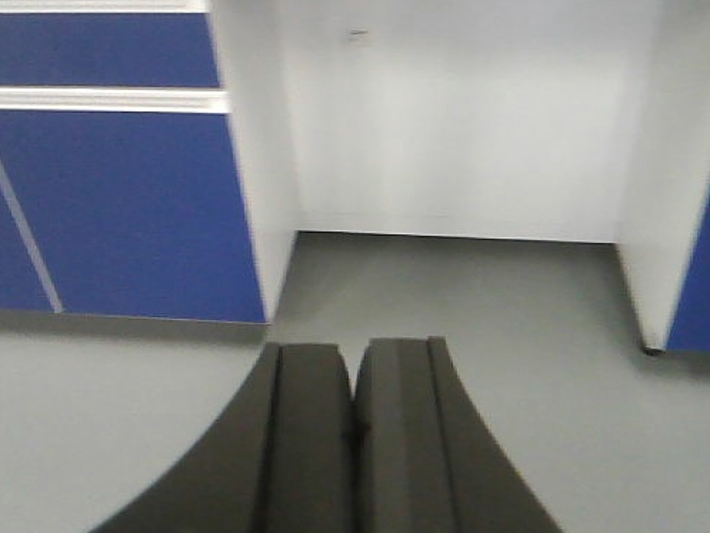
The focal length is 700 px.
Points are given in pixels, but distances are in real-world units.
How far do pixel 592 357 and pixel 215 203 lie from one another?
693 mm

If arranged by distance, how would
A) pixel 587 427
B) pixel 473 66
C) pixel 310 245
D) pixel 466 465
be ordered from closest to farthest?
pixel 466 465 < pixel 587 427 < pixel 473 66 < pixel 310 245

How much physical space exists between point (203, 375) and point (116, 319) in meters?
0.249

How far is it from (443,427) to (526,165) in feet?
4.277

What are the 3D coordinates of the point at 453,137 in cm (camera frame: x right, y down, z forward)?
(18.6, -24.2, 131.8)

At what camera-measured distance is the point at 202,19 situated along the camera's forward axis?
0.879m

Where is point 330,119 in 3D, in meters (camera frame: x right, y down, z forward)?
(-0.045, -0.279, 1.323)

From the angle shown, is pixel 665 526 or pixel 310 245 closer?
pixel 665 526

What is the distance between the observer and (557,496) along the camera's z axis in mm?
1058

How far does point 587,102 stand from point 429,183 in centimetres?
33.2

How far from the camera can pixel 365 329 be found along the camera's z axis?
134.1 cm

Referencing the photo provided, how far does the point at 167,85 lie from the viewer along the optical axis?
94.3cm

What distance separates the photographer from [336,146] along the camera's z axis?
1361 mm

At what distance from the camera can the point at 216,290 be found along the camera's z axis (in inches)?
46.71

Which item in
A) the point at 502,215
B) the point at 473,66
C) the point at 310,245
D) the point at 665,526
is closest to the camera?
the point at 665,526

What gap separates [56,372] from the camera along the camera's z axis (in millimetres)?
1292

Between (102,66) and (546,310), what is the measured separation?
0.879 meters

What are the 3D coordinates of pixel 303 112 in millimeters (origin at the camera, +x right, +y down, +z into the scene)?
(-97, -292, 1320)

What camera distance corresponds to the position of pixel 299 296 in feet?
4.660

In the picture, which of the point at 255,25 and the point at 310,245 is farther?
the point at 310,245

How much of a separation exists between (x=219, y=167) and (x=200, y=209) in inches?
3.41

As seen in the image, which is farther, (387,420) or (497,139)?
(497,139)

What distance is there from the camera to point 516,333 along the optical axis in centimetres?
130.0
